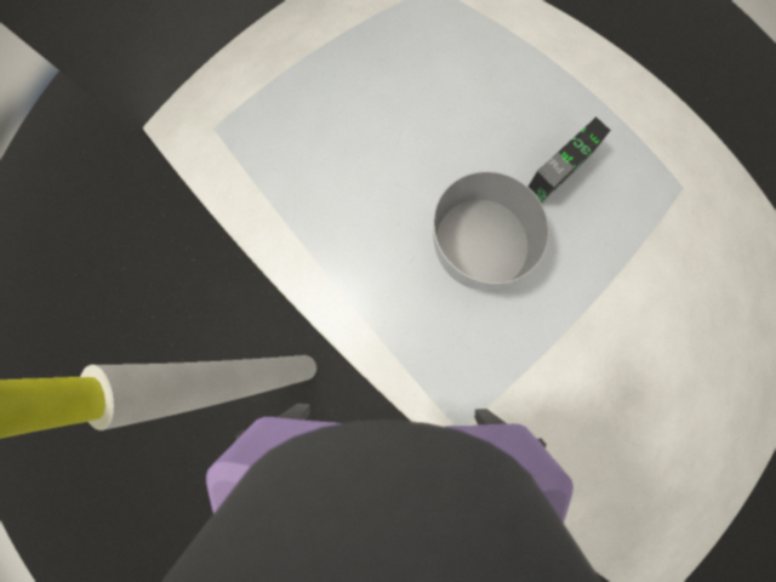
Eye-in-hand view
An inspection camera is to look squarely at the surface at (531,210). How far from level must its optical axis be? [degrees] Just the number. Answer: 2
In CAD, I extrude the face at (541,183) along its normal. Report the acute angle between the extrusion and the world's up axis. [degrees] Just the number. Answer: 89
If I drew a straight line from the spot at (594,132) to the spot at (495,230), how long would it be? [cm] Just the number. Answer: 15.4
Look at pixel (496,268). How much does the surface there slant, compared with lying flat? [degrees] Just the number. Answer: 0
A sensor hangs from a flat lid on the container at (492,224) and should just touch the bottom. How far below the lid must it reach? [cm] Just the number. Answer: 5.4
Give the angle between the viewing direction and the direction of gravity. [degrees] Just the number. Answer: 11
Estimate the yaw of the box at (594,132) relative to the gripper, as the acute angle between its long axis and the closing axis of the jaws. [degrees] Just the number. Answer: 43
